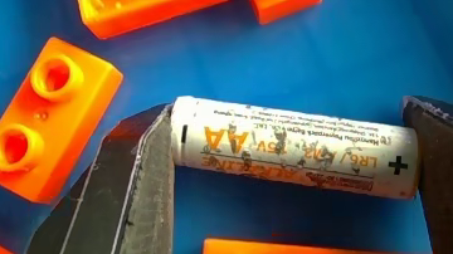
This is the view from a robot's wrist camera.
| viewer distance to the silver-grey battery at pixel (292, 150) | 9.4 centimeters. |
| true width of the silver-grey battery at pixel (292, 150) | 1.4 centimeters. |
